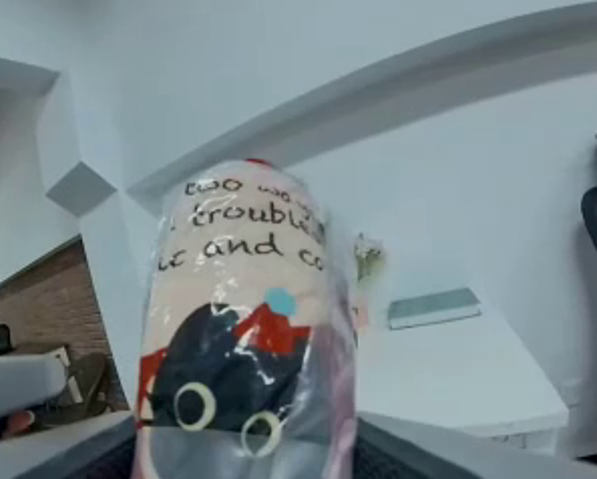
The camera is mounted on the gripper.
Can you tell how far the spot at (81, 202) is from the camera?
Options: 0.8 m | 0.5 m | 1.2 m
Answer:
1.2 m
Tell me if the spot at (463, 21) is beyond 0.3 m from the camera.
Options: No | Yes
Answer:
Yes
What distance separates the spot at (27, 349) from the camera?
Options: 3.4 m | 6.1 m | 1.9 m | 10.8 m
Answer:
1.9 m
